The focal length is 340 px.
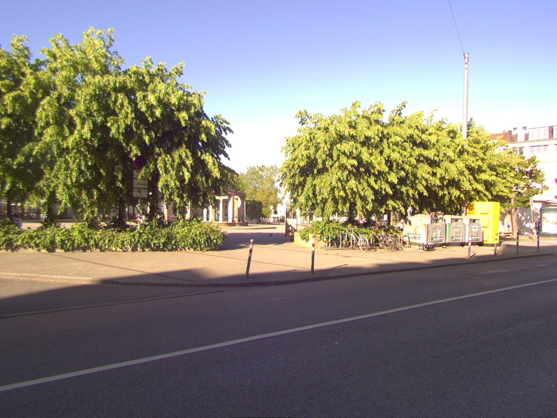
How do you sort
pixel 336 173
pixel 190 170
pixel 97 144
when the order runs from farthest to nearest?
pixel 336 173 → pixel 190 170 → pixel 97 144

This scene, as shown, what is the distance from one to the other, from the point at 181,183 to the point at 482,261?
1193 cm

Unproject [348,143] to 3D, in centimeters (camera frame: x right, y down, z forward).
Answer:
(316, -284, 1561)

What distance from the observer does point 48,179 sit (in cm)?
1199

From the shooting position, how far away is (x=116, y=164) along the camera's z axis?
12.3 metres

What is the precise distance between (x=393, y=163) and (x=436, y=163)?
3.99 metres

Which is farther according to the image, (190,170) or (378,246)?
(378,246)

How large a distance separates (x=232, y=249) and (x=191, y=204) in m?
2.42

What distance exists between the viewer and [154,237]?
13.4 meters

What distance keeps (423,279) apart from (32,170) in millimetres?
13939

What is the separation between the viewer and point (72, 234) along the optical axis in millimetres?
12513

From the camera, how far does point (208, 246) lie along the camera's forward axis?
14.3 m

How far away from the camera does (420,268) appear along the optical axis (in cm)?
1104

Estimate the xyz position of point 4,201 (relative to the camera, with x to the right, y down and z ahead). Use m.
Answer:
(-10.50, -0.27, 12.76)

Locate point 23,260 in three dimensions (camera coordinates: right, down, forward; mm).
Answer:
(-7522, 1466, 9813)

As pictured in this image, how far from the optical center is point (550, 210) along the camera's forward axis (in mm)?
31942

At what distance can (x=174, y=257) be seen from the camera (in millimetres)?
11315

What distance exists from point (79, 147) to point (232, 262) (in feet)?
20.9

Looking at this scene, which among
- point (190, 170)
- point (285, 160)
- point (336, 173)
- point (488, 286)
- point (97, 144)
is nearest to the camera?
point (488, 286)

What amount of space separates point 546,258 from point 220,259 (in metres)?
12.3

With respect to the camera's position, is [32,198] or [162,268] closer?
[162,268]

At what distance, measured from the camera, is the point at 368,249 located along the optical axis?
14.9 meters

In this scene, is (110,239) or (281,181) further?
(281,181)
